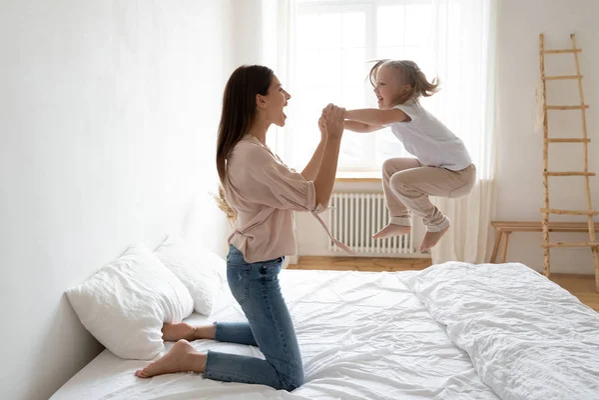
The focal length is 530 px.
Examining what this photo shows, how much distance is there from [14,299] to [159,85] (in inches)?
57.2

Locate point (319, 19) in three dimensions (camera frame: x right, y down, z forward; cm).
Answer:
(18, -163, 476)

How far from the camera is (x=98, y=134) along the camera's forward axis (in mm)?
2082

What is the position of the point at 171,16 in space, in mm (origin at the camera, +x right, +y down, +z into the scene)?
(-707, -1009, 2906)

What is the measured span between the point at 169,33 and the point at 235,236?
1.54m

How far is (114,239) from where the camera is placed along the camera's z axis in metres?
2.21

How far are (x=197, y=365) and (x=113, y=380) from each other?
270 mm

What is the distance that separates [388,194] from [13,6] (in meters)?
1.53

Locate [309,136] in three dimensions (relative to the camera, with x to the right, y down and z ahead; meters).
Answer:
(0.10, -0.58, 4.83)

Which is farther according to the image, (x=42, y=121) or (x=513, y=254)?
(x=513, y=254)

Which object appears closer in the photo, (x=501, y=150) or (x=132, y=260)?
(x=132, y=260)

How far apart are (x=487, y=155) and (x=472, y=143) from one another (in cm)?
15

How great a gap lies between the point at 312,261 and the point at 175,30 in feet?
8.12

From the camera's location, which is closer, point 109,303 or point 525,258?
point 109,303

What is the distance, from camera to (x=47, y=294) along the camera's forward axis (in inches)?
69.1

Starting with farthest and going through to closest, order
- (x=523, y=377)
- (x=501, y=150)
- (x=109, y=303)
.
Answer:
(x=501, y=150) > (x=109, y=303) > (x=523, y=377)

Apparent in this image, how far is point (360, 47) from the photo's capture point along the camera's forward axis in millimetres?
4754

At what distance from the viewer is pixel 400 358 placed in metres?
1.91

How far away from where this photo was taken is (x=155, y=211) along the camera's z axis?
266 cm

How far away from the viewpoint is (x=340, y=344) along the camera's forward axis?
2.02 meters

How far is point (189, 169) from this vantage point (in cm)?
324

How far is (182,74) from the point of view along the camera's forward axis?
3082 mm

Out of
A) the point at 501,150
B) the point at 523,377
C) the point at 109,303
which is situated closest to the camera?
the point at 523,377
